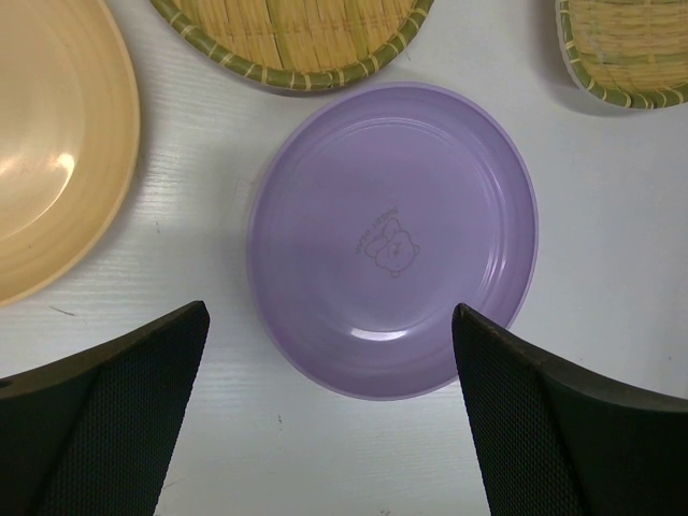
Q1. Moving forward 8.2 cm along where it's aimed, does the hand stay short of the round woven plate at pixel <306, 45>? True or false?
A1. True

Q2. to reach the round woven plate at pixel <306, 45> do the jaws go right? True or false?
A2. False

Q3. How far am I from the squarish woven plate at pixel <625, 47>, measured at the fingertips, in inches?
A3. 12.6

